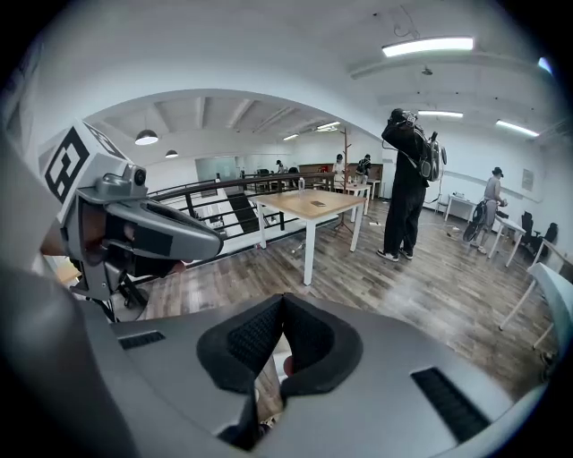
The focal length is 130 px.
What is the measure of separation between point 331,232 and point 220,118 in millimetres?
6168

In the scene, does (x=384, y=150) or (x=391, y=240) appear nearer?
(x=391, y=240)

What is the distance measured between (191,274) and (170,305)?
487 mm

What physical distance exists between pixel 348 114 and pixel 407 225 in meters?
2.57

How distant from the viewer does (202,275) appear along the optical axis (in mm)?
1422

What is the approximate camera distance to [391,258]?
1.49 meters

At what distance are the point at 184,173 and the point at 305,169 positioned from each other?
5705 millimetres

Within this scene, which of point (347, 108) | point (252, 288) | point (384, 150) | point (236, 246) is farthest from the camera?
point (384, 150)

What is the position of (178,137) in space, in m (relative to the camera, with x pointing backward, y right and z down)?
(-4.358, -4.689, -3.969)

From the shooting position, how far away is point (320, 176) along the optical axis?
2400mm

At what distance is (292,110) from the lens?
12.672ft

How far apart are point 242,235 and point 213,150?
17.979 feet

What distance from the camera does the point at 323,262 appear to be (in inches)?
63.62

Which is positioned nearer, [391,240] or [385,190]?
[391,240]

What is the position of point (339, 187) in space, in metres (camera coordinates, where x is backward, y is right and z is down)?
(-2.706, 1.163, -0.854)

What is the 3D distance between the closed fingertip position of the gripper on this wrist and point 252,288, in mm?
1346

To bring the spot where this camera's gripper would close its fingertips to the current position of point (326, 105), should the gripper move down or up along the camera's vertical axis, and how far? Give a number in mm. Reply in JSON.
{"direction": "up", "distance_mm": 2284}

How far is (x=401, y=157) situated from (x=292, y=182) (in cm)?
311.2

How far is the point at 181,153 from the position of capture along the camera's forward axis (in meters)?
4.67

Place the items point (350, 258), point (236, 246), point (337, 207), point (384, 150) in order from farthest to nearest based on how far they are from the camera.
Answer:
point (384, 150) > point (236, 246) > point (350, 258) > point (337, 207)

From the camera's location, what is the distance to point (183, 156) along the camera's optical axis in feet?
15.73

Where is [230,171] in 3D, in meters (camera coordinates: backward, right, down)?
(-5.768, -2.541, -2.610)

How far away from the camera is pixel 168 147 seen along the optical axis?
425.9 centimetres

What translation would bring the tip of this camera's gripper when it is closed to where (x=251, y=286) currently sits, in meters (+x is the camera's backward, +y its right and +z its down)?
(-1.195, -0.344, 0.559)

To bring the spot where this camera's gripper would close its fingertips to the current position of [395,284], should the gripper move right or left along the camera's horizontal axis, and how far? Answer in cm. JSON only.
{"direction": "right", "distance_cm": 118.1}

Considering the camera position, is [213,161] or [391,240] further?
[213,161]

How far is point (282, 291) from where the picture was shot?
1.25 meters
